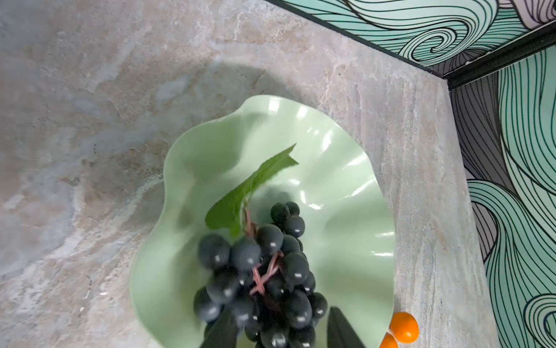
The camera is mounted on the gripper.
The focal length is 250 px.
A straight line from the surface at (479, 269) to the surface at (485, 35) would be 42.5 cm long.
In this image, the depth of the surface at (479, 269) is roughly 47.6 cm.
The real-world distance between the surface at (218, 340) and the surface at (376, 326) is approximately 19.5 cm.
Between the surface at (376, 326) and the surface at (218, 340), the one that comes first in depth is the surface at (218, 340).
Looking through the camera, the surface at (178, 203) is about 15.4 cm away.
The surface at (485, 35) appears at a camera distance of 47.4 cm.
The segment joining the surface at (178, 203) and the surface at (128, 144) has a length of 8.0 cm.
The distance from the camera to the surface at (375, 220) comes out to 24.8 cm.
